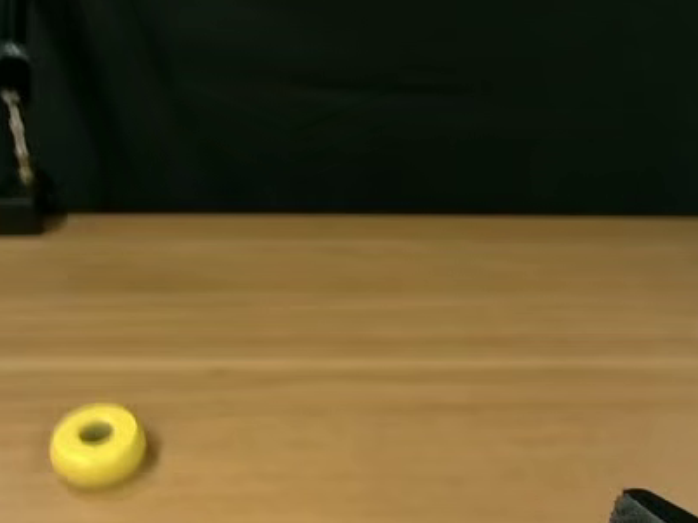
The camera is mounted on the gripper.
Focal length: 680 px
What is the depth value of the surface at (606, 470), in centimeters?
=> It's 37.1 centimeters away.
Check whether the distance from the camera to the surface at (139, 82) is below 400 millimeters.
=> no
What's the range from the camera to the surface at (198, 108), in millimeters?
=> That's 697 millimeters.
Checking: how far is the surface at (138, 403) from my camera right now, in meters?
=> Depth: 0.390 meters.
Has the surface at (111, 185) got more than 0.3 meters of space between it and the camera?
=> yes
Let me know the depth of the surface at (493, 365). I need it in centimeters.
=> 44.9 centimeters, roughly.
